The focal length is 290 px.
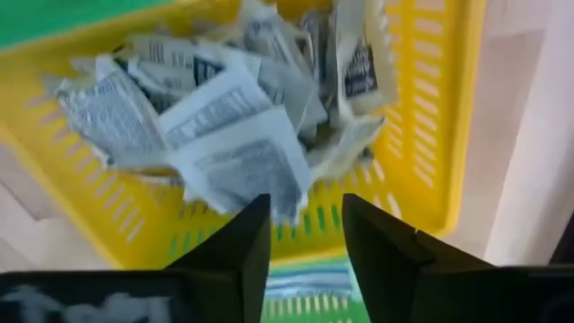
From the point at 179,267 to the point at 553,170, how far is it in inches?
8.87

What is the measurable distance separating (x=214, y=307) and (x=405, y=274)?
4.6cm

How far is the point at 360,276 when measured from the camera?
97mm

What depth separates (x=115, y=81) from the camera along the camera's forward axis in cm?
9.4

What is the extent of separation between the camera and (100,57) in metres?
0.091

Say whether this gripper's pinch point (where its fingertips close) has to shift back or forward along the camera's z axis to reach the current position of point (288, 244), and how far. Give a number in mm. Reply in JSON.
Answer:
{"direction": "forward", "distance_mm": 27}

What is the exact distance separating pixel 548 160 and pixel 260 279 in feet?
0.636

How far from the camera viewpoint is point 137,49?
0.095 m

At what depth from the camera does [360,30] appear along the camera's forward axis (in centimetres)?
10.9

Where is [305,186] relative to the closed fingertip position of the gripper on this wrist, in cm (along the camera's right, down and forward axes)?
(-0.3, -0.9, 0.1)

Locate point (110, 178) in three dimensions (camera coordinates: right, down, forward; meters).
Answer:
(-0.079, 0.009, 0.130)

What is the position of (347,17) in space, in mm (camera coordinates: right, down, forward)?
(22, -52, 105)

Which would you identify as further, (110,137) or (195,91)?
(110,137)

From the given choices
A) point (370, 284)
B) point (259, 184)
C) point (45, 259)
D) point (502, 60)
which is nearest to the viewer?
point (370, 284)

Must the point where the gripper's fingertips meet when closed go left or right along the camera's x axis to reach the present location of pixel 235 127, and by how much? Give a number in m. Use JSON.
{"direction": "left", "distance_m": 0.028}

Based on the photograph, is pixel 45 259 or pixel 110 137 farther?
pixel 45 259

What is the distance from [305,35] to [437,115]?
0.058 m

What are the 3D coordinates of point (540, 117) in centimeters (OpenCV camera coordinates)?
(14.2, -2.3, 16.1)

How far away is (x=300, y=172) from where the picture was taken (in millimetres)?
107

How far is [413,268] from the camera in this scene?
6.5 centimetres

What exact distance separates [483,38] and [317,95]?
0.318ft

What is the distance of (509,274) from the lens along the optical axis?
1.67 inches

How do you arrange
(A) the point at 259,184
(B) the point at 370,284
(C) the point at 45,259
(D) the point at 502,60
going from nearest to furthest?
1. (B) the point at 370,284
2. (A) the point at 259,184
3. (D) the point at 502,60
4. (C) the point at 45,259

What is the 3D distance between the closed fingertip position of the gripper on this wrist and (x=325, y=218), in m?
0.036

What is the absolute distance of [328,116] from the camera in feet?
0.369

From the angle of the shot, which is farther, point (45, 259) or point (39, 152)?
point (45, 259)

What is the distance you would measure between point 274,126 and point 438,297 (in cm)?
6.5
